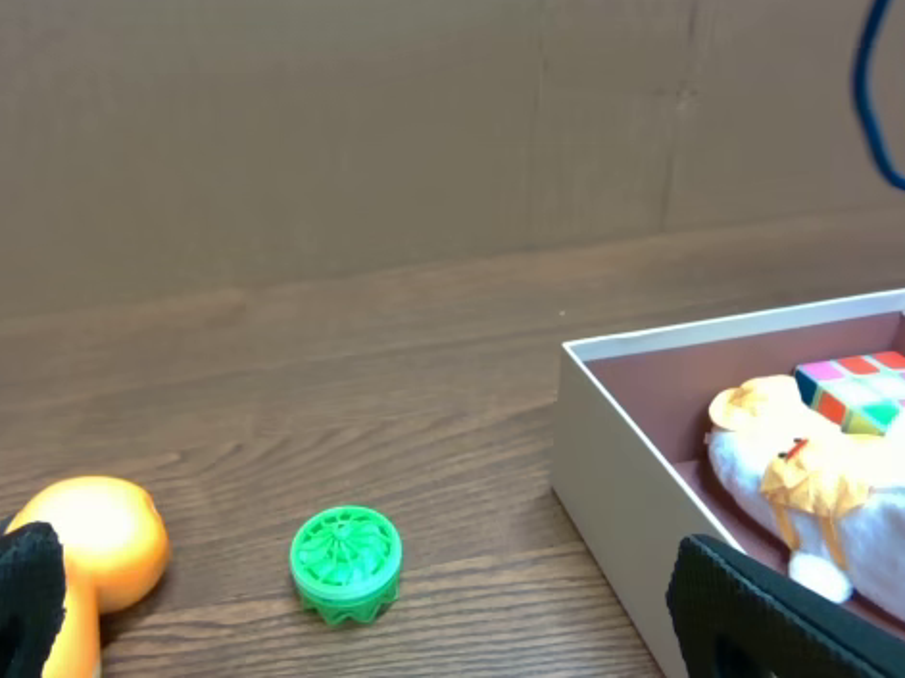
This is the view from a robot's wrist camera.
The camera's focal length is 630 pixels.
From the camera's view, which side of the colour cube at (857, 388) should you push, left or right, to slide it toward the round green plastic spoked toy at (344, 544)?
right
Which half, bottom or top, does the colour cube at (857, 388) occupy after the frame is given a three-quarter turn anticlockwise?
bottom
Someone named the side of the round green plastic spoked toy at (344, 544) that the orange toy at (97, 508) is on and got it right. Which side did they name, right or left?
left
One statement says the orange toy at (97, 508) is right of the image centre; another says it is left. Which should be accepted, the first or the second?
the second
